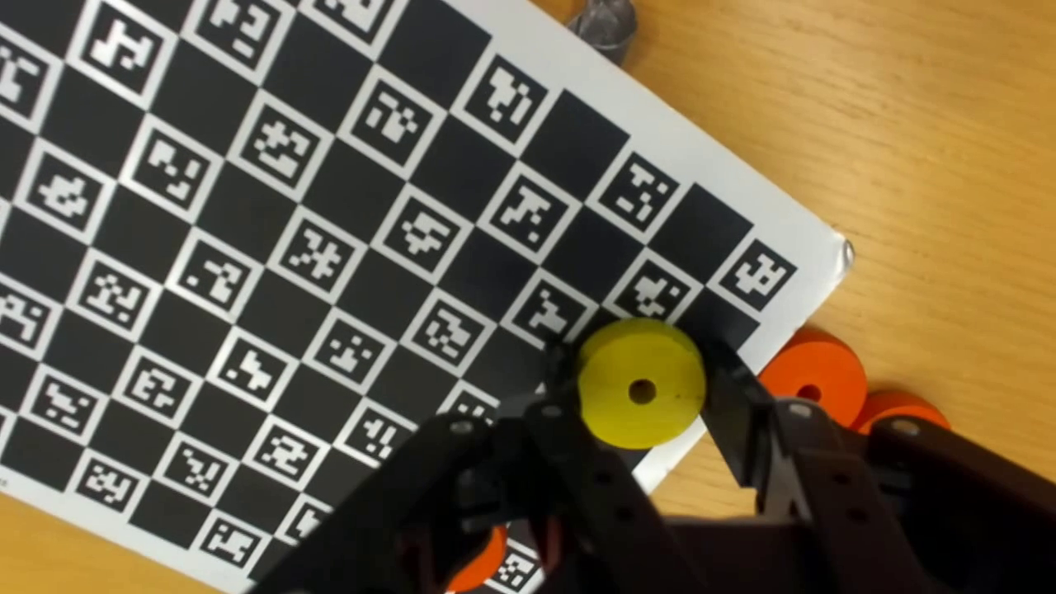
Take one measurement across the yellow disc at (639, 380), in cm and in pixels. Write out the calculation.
Real span ≈ 3.7 cm
Opposite edges: (625, 319), (655, 446)
Span in the image = sqrt((655 - 625)^2 + (446 - 319)^2) = 130 px
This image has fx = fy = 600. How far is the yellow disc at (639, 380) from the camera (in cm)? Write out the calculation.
Distance from the camera = focal length * real span / span in the image = 600 * 3.7 / 130 = 17.1 cm
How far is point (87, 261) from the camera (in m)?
0.159
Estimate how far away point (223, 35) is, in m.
0.140
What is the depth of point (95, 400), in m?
0.173
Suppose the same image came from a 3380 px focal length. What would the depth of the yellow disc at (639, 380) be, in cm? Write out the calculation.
Distance from the camera = focal length * real span / span in the image = 3380 * 3.7 / 130 = 96.2 cm
